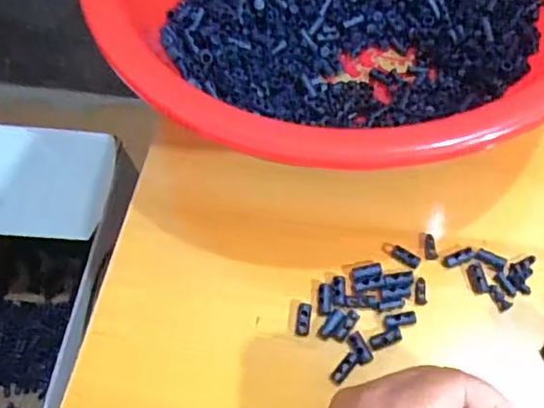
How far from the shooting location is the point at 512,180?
41.3 centimetres

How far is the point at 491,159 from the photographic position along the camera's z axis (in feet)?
1.403

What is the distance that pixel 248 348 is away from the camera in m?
0.362

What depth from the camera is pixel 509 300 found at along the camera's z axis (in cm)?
35.9

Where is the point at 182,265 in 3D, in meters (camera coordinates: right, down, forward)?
(-0.058, 0.040, 0.396)

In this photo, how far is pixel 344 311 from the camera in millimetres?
364

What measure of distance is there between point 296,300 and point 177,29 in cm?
20.4

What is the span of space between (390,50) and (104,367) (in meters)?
0.294

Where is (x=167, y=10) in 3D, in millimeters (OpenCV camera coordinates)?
(-74, -137, 431)

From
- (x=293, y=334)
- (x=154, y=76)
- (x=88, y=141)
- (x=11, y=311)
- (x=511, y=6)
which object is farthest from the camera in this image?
(x=11, y=311)

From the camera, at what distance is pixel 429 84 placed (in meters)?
0.421

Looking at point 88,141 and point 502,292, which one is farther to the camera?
point 88,141

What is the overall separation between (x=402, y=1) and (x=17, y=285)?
0.740 m

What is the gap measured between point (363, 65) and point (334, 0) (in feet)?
0.190

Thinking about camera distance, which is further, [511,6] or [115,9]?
[511,6]

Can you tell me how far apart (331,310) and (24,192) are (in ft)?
1.748

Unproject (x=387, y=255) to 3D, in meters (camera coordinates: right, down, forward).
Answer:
(0.072, 0.032, 0.375)

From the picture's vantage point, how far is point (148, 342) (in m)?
0.376

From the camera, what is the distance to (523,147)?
416 millimetres

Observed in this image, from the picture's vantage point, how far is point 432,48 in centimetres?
43.0

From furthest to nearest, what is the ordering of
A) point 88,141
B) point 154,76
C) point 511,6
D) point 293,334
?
point 88,141
point 511,6
point 293,334
point 154,76

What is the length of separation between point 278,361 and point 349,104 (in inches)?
7.18
